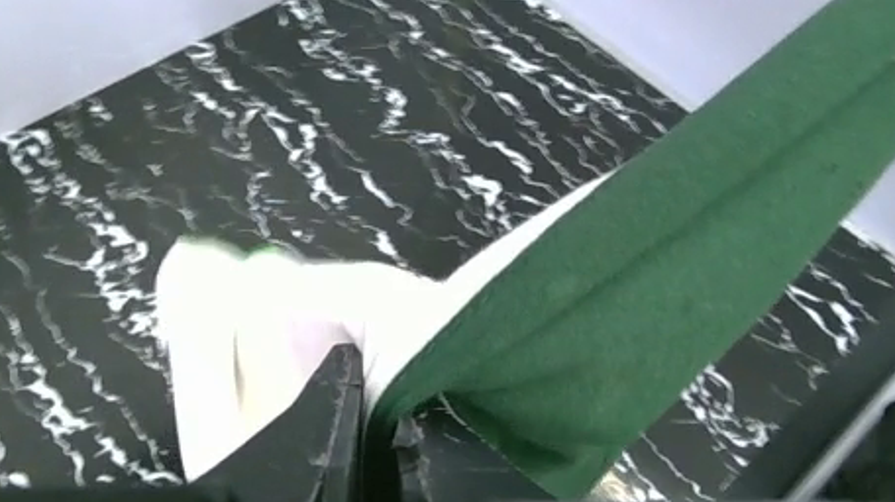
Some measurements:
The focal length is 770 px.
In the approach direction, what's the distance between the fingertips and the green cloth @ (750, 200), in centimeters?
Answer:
3.0
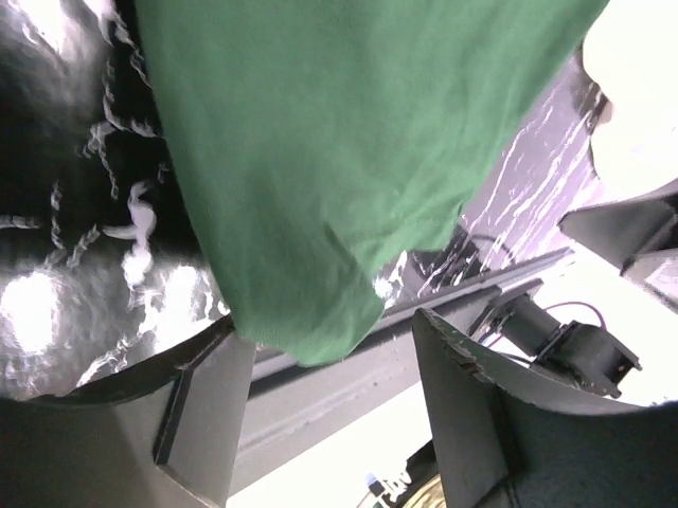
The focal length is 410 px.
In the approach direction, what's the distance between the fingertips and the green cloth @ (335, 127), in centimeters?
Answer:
3.9
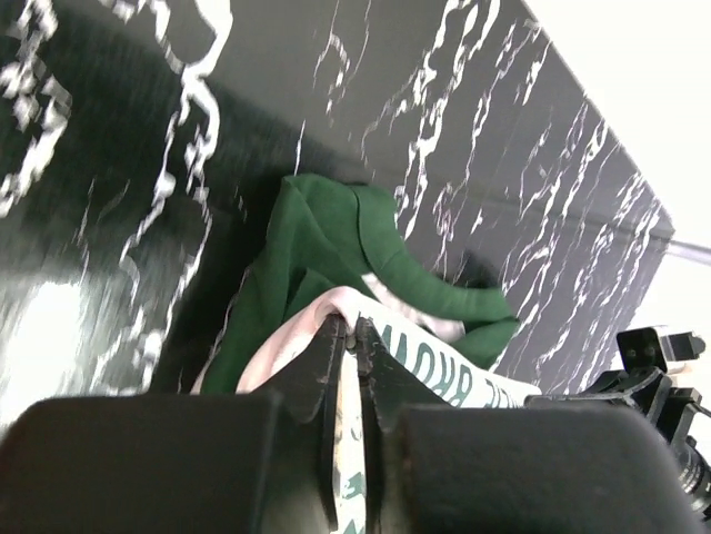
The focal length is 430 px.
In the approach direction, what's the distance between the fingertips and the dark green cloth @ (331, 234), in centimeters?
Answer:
8.0
